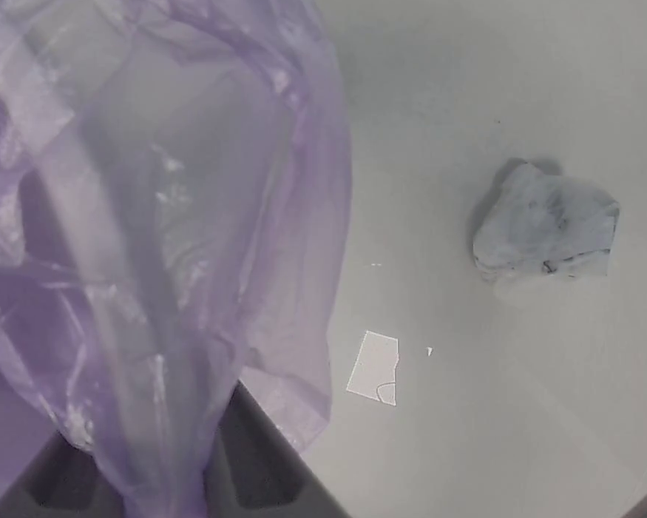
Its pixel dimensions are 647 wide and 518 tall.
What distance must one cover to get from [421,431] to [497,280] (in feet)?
0.48

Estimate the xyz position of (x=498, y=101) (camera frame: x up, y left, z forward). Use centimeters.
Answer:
(12.8, -16.4, 33.3)

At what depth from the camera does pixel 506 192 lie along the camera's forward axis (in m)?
0.34

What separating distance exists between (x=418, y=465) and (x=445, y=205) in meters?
0.24

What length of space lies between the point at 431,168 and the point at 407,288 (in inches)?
4.11

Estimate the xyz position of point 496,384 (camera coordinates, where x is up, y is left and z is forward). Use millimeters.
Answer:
(-114, -159, 360)

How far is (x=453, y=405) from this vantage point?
36.5 centimetres

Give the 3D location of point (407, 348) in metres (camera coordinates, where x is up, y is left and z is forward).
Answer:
(-0.079, -0.076, 0.363)

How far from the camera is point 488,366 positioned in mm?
359

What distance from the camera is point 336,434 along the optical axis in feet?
1.24

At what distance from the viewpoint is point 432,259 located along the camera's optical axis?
0.35 metres

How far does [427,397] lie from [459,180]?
0.619ft

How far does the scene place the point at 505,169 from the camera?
1.114 feet

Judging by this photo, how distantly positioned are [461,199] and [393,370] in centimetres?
15.8

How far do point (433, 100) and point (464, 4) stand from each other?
0.330ft

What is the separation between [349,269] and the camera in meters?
0.36

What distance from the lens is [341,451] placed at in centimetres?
37.7

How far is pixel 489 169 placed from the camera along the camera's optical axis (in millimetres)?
341
